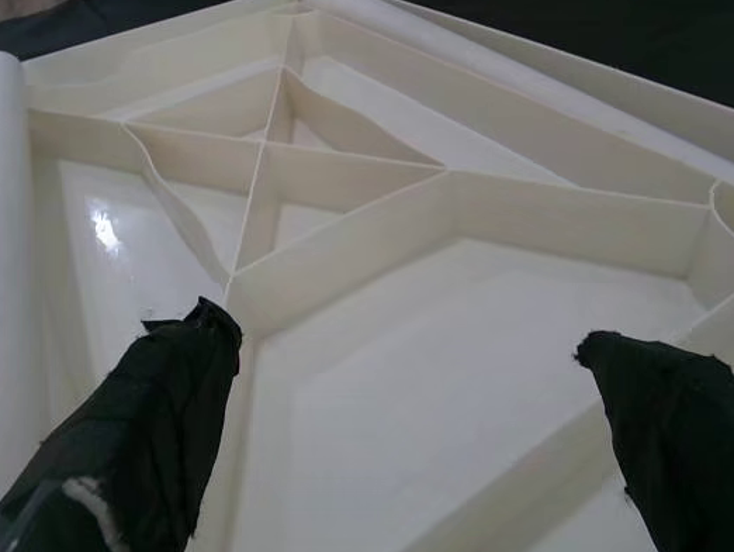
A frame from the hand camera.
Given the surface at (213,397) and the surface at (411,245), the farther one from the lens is the surface at (411,245).
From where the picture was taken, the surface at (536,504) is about 14.2 cm away.
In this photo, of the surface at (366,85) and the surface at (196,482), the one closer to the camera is the surface at (196,482).
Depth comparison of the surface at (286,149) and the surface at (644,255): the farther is the surface at (286,149).
